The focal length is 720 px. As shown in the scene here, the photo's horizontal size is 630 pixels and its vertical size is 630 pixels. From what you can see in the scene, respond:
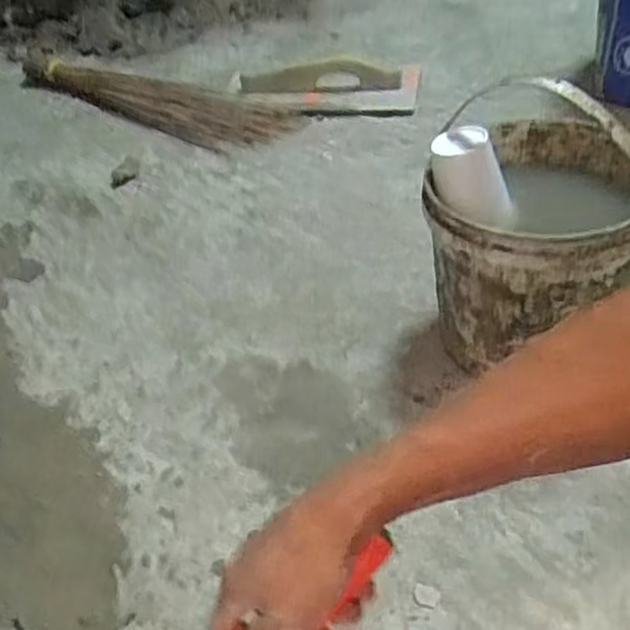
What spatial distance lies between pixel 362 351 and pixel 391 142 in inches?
17.47

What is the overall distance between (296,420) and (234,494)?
0.098 m

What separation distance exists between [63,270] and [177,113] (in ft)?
1.212

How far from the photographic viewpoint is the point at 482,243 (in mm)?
590

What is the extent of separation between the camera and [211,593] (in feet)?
1.864

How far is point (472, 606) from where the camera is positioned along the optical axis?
0.538 meters

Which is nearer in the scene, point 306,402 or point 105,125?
point 306,402

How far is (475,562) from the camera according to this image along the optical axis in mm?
569

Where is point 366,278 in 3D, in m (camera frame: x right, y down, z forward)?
(0.060, -0.042, 0.839)

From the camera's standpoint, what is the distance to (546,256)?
570mm

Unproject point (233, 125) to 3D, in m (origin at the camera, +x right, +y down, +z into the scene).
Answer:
(-0.123, -0.286, 1.099)

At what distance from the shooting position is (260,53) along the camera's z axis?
4.345ft

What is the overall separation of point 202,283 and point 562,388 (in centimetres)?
59.3

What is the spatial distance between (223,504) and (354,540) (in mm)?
291

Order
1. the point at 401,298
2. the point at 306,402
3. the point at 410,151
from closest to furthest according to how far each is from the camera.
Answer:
1. the point at 306,402
2. the point at 401,298
3. the point at 410,151

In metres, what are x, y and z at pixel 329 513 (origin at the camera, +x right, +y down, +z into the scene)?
(0.008, 0.100, 0.365)

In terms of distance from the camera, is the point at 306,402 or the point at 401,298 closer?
the point at 306,402

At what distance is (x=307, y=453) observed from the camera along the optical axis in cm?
66.0

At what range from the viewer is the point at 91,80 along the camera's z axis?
4.121 feet

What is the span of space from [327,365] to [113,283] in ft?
0.991

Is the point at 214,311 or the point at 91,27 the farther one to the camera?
the point at 91,27

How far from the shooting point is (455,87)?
1.200m

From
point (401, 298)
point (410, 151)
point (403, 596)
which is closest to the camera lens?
point (403, 596)
